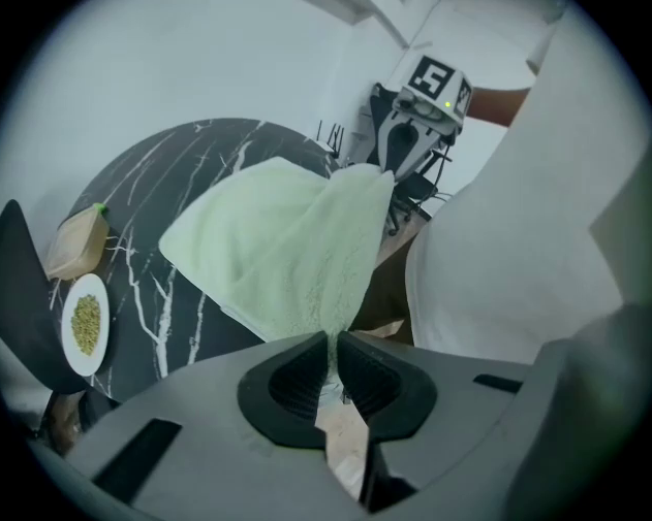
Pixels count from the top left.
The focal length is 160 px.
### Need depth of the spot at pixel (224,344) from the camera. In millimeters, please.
Roughly 149 millimeters

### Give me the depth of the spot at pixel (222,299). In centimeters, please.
Roughly 16.4 centimeters

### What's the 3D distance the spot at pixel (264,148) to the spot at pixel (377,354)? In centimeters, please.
Roughly 47.3 centimeters

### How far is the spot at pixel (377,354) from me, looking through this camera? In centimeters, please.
Roughly 7.4 centimeters

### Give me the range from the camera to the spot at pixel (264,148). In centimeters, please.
Roughly 33.7 centimeters

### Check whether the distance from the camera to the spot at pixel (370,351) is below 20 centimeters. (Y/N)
Y

